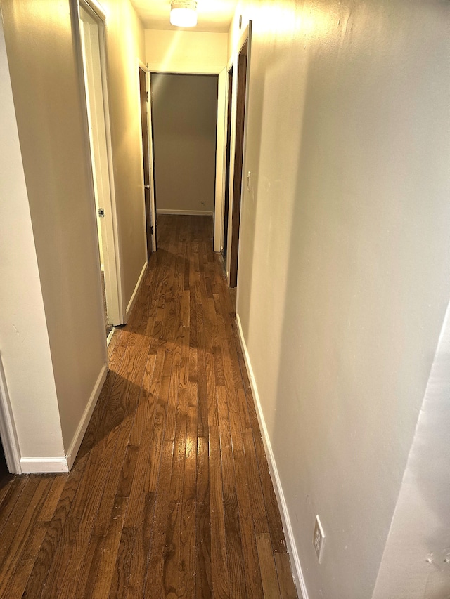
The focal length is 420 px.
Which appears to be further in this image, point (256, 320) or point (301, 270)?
point (256, 320)

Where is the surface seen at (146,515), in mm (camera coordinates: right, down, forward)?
(-315, 871, 1677)

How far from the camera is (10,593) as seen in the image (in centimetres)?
138

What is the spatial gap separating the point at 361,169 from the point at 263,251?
1.23m

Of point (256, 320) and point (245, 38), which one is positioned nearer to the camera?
point (256, 320)

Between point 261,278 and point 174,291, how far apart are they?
6.10 ft

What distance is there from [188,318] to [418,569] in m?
2.68

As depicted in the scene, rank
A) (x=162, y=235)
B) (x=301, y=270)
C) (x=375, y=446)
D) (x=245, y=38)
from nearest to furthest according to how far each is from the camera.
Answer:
1. (x=375, y=446)
2. (x=301, y=270)
3. (x=245, y=38)
4. (x=162, y=235)

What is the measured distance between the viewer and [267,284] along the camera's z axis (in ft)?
6.65

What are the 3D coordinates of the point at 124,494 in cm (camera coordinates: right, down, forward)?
(-43, 83, 177)

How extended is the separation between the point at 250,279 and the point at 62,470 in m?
1.45

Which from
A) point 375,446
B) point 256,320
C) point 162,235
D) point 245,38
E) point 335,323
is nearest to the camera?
point 375,446

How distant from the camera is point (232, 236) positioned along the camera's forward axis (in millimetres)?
3801

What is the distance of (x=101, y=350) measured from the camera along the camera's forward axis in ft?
8.15

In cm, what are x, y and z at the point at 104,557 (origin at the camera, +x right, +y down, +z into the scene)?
(-44, 94, 151)

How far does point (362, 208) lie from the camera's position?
0.92m

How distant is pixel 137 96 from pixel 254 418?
3.12 metres

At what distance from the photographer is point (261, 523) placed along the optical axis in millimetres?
1664

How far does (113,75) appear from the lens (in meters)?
2.83

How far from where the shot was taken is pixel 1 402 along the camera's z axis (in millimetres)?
1700

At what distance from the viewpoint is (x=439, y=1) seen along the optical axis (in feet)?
2.06

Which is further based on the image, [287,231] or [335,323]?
[287,231]

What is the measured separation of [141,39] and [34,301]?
11.6 ft
